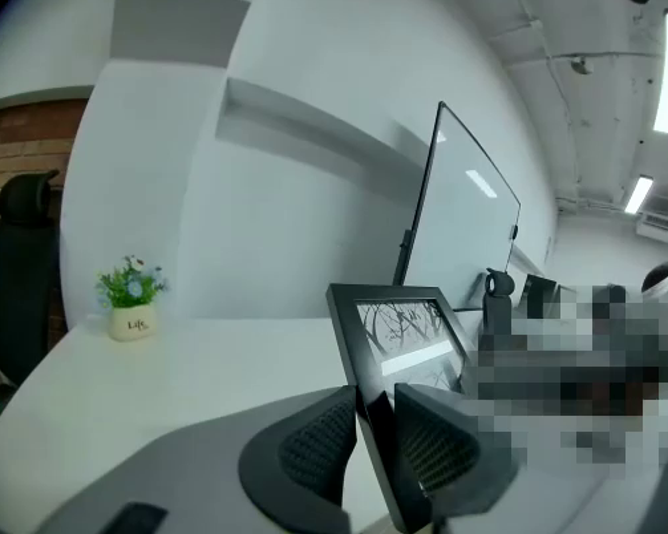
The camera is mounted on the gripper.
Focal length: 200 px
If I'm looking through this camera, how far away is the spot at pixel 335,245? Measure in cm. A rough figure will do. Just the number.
90
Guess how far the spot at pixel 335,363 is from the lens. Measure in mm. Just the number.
465
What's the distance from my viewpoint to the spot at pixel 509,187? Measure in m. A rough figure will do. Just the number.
1.01
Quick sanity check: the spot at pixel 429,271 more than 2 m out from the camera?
No
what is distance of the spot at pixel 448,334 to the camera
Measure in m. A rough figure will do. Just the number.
0.13
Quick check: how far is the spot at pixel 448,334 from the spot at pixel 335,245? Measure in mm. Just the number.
789
